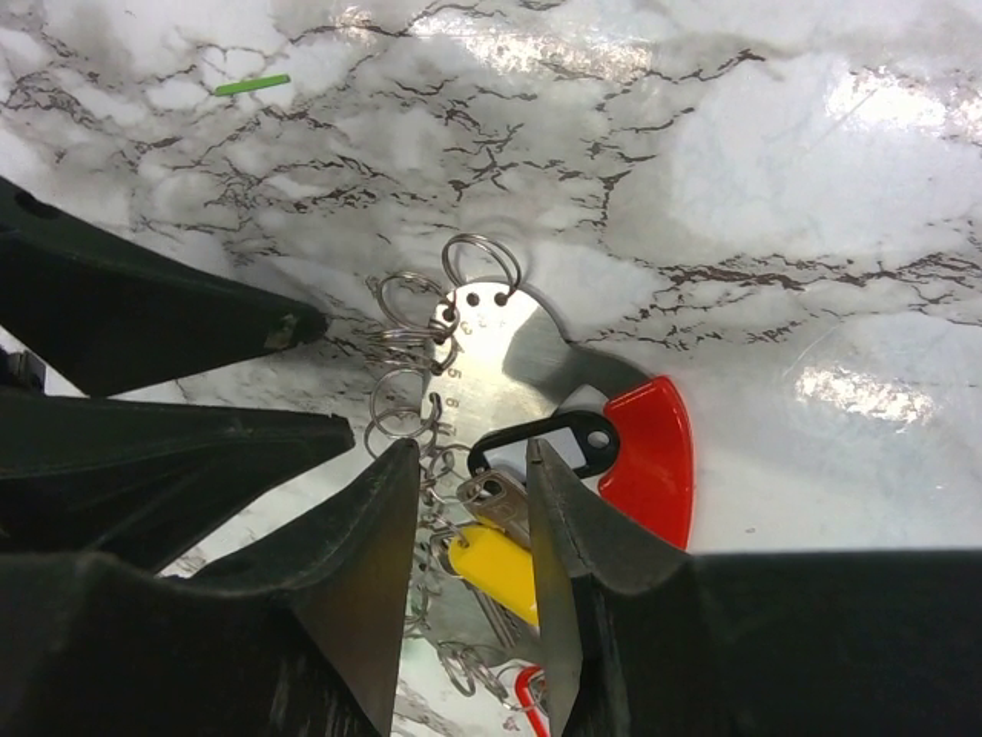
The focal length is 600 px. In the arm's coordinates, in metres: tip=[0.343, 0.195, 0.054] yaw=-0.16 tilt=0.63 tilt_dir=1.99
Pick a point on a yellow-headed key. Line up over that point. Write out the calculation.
Yellow-headed key: pixel (493, 564)
Spot straight below the gripper: (522, 394)
Error right in the picture ≈ -0.009 m
Error up in the picture ≈ -0.060 m
Picture right, in the arm's axes = (cos(yaw), sin(yaw)) = (cos(-0.16), sin(-0.16)) = (0.987, -0.159)
Picture up, in the arm's axes = (-sin(yaw), cos(yaw)) = (0.159, 0.987)
Move = error right * picture right + error up * picture up = -0.009 * (0.987, -0.159) + (-0.060) * (0.159, 0.987) = (-0.018, -0.058) m
Target = tip + move = (0.343, 0.195) + (-0.018, -0.058) = (0.325, 0.137) m
Length of the move = sqrt((-0.018)^2 + (-0.058)^2) = 0.061 m
Lined up already (within 0.02 m)? 0.061 >= 0.02, so no
